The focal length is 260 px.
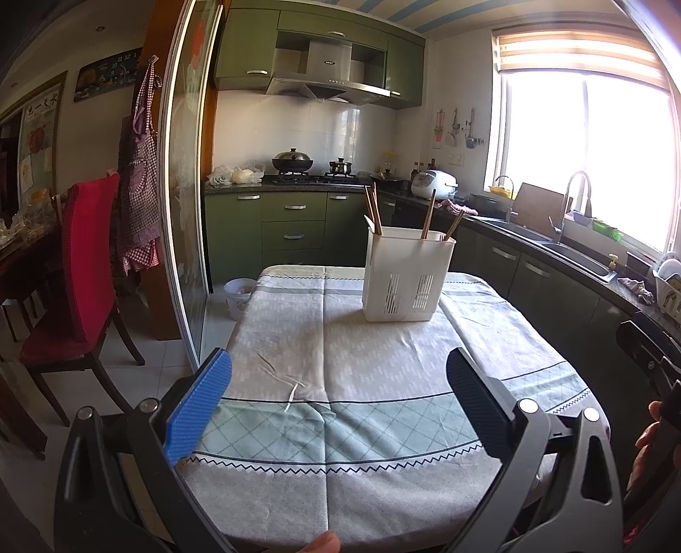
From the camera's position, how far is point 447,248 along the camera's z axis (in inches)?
15.93

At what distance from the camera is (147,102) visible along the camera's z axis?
0.721m

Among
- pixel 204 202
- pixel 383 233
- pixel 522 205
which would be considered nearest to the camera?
pixel 383 233

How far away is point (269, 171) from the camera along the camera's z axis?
2076 millimetres

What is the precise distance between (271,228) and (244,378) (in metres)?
1.612

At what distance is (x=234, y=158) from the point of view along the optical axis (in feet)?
6.374

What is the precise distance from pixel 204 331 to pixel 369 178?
1.851 m

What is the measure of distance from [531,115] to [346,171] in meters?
1.575

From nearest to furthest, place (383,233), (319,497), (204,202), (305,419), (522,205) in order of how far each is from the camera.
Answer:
(319,497) → (305,419) → (383,233) → (522,205) → (204,202)

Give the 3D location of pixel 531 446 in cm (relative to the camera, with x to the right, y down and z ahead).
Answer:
(5.3, 4.6, 4.5)

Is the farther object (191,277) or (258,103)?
(258,103)

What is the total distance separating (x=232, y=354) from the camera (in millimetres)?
348

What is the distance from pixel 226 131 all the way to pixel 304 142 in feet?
2.324

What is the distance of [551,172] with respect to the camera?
1.156m

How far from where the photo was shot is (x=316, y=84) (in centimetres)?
157.5

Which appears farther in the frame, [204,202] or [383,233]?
[204,202]

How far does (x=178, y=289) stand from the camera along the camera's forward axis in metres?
0.865

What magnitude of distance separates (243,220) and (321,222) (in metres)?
0.577

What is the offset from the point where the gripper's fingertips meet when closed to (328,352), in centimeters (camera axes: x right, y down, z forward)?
(-1.4, 7.4, 24.5)

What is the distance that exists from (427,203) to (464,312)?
43.94 inches

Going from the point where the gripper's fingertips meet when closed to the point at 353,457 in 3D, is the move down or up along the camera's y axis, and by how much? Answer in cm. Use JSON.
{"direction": "down", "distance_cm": 14.9}

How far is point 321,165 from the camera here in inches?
88.05

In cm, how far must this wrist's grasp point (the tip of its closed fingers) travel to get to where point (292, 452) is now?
17.8

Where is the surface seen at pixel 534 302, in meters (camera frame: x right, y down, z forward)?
(0.795, 0.095, 0.840)

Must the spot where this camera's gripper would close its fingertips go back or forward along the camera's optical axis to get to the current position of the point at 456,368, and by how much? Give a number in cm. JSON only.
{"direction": "back", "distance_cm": 3.1}

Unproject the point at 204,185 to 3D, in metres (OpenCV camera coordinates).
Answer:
(-0.923, -0.643, 1.561)

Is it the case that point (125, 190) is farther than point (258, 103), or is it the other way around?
point (258, 103)
